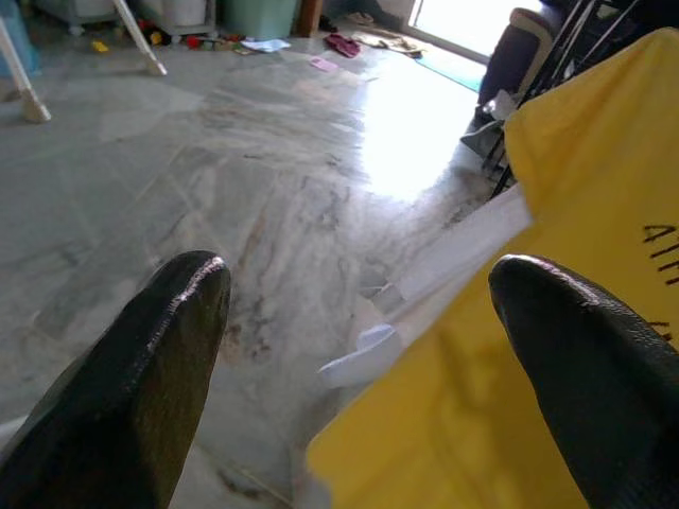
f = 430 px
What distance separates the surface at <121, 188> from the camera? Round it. 109 cm or so.
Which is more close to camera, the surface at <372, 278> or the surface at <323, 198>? Closer: the surface at <372, 278>
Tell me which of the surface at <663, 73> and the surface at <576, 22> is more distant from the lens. The surface at <576, 22> is the farther one.
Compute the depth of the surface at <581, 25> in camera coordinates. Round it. It's about 105 cm away.
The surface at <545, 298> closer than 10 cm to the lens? yes
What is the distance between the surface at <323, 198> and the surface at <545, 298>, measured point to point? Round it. Just about 123 cm.
